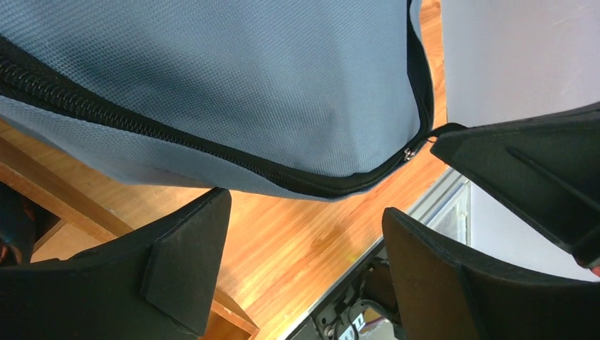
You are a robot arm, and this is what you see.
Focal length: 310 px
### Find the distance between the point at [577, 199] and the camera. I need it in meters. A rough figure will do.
approx. 0.14 meters

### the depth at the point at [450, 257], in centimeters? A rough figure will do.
approx. 9 centimeters

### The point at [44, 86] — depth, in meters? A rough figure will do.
approx. 0.09 meters

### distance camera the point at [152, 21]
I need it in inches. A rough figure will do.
approx. 4 inches

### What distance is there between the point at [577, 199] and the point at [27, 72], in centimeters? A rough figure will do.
approx. 22 centimeters

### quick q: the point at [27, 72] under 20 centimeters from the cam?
yes

